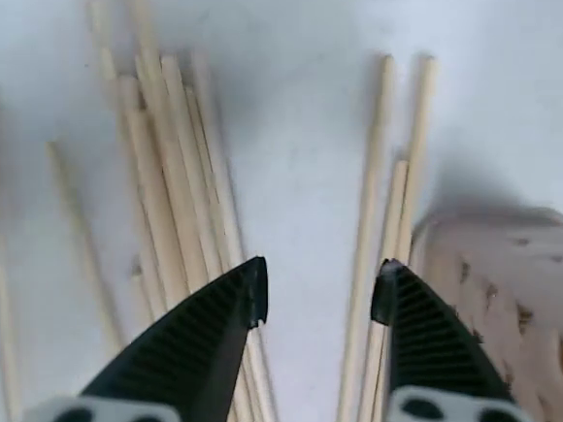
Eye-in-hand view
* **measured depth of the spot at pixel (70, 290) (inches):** 6.6
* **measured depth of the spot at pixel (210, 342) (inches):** 3.8
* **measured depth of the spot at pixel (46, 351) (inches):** 6.8
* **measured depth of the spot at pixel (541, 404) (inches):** 4.0
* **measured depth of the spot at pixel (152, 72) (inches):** 6.1
